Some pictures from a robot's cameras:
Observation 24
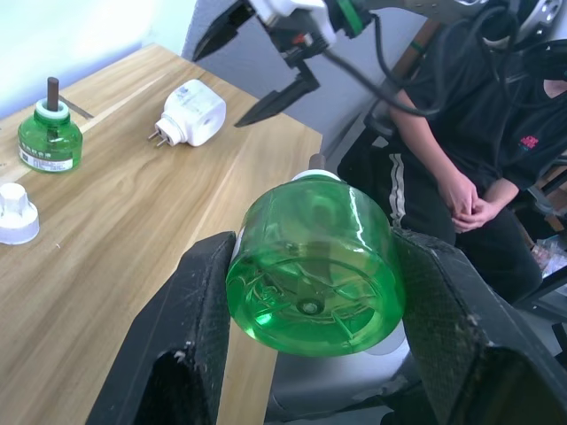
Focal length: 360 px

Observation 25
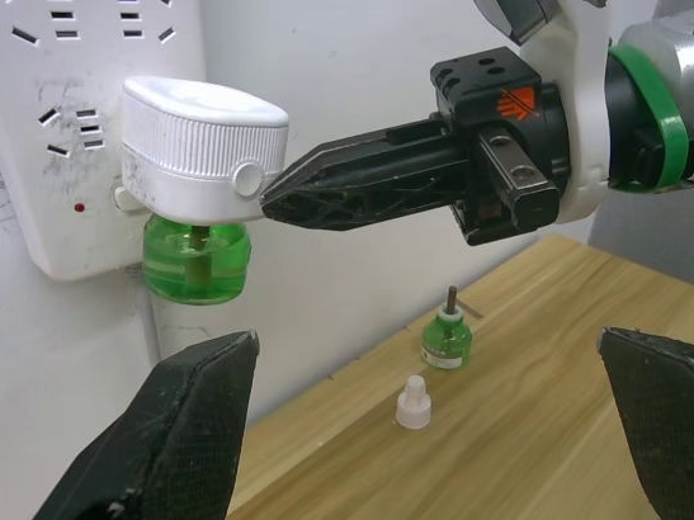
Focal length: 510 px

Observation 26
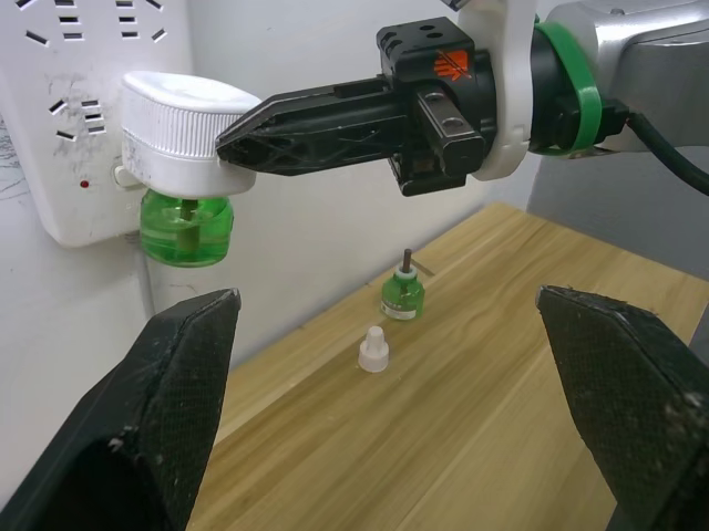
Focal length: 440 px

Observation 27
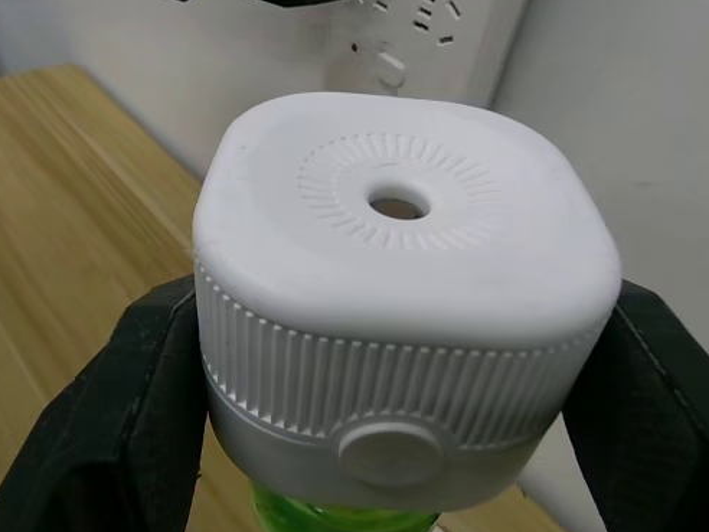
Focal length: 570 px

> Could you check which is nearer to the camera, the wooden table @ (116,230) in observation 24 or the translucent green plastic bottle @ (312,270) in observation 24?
the translucent green plastic bottle
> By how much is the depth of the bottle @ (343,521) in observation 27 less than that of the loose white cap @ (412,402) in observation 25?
333 mm
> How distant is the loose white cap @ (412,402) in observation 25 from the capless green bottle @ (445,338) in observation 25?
76 mm
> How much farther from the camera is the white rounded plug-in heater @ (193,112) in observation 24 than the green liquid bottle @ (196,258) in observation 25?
178 mm
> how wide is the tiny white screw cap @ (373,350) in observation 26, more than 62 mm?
no
